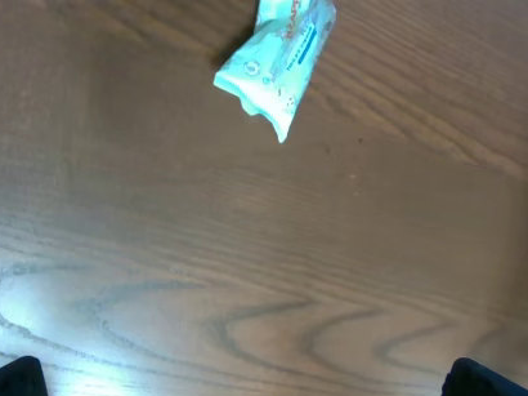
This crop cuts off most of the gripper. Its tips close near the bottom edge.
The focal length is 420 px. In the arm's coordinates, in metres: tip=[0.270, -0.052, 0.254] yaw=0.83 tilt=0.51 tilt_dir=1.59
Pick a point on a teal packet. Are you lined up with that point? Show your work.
Teal packet: pixel (263, 75)
Spot straight below the gripper: (116, 239)
Error right in the image: about 0.111 m
Error up in the image: about 0.132 m
Image right, in the arm's axes = (cos(yaw), sin(yaw)) = (cos(0.83), sin(0.83)) = (0.675, 0.738)
Image up, in the arm's axes = (-sin(yaw), cos(yaw)) = (-0.738, 0.675)
Move = error right * image right + error up * image up = 0.111 * (0.675, 0.738) + 0.132 * (-0.738, 0.675) = (-0.022, 0.171) m
Goal = tip + move = (0.270, -0.052) + (-0.022, 0.171) = (0.248, 0.119) m
Length of the move = sqrt((-0.022)^2 + 0.171^2) = 0.172 m
Lined up (within 0.02 m)? 0.172 >= 0.02, so no
